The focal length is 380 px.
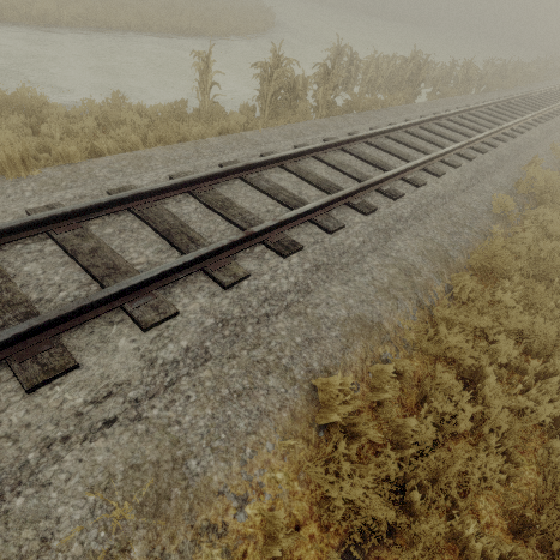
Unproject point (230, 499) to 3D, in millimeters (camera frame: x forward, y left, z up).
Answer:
(3047, 371, -1702)

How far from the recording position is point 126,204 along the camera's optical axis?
5.25 meters

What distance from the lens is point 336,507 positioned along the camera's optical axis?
9.73ft

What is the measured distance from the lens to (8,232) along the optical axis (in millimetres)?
4393

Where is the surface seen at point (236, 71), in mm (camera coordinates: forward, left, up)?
(15573, 1703, 8468)

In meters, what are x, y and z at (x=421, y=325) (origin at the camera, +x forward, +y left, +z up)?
(4.76, -1.80, -0.58)

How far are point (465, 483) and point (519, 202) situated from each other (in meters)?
7.23

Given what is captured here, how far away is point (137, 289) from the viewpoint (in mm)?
4061

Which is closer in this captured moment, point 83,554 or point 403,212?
point 83,554

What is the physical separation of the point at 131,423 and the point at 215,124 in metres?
7.59

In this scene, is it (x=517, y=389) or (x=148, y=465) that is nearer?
(x=148, y=465)

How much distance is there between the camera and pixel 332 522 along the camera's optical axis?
3096 millimetres

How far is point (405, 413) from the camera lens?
422 cm

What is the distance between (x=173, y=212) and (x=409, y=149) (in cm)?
640

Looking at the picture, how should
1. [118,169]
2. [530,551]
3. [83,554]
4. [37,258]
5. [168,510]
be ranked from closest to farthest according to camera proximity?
1. [83,554]
2. [168,510]
3. [530,551]
4. [37,258]
5. [118,169]

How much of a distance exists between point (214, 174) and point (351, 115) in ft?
22.3

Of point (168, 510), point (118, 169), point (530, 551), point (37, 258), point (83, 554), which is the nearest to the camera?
point (83, 554)

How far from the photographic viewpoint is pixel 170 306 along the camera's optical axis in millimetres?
4015

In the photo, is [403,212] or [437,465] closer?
[437,465]

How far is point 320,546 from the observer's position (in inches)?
127

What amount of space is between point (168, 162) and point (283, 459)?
5438 millimetres

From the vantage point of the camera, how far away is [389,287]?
5.13m

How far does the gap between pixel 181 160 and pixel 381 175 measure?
3.69 meters
